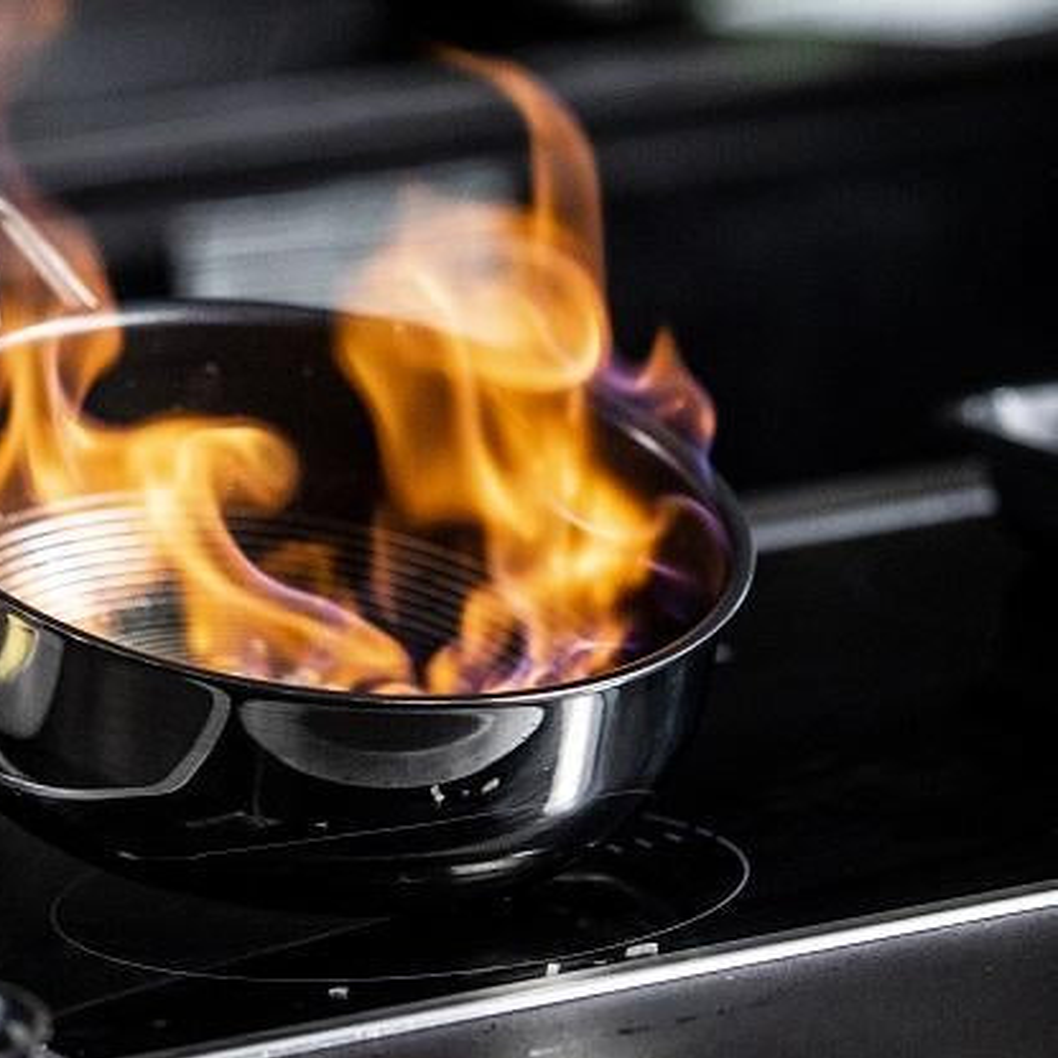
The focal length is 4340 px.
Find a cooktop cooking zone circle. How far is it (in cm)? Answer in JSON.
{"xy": [424, 947], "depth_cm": 119.7}
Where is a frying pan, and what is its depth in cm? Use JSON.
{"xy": [263, 740], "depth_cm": 112.6}
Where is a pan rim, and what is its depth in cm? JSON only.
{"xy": [299, 314], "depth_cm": 130.7}
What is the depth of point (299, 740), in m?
1.125
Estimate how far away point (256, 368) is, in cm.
130.9
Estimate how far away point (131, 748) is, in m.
1.137
